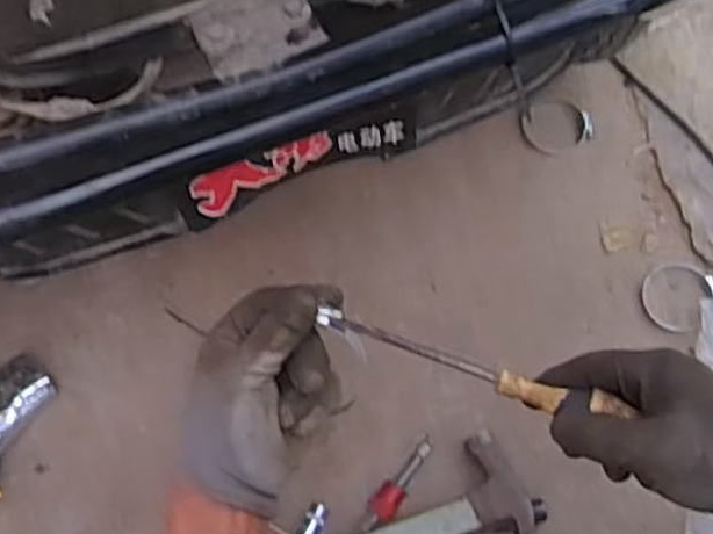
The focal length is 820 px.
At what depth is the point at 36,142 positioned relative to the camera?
47.4 cm

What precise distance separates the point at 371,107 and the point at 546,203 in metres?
0.372

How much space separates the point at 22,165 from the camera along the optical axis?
18.75 inches

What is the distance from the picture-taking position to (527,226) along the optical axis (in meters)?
0.826

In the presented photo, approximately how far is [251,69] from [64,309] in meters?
0.390

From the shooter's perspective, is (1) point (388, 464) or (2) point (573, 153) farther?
(2) point (573, 153)

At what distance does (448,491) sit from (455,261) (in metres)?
0.221

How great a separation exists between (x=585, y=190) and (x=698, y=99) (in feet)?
0.539

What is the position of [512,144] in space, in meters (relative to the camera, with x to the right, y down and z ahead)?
(0.164, -0.128, 0.855)

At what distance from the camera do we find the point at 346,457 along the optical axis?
0.737 metres

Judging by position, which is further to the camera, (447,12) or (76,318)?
(76,318)

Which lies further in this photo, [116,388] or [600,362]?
[116,388]

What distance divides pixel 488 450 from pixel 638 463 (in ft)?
1.011

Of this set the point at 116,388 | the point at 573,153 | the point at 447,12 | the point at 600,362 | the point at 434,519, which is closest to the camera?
the point at 600,362

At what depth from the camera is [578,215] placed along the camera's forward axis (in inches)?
32.46

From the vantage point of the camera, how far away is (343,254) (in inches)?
31.40

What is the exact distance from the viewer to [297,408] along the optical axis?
0.506 m

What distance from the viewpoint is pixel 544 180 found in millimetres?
838

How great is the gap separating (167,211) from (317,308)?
0.457ft

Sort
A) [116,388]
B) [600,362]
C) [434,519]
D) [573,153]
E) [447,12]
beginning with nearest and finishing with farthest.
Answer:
[600,362] < [447,12] < [434,519] < [116,388] < [573,153]

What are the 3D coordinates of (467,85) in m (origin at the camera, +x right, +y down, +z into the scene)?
(0.081, -0.133, 0.600)

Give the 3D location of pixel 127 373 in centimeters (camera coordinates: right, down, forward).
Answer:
(-20.8, 9.7, 75.8)

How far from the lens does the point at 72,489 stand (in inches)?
28.44
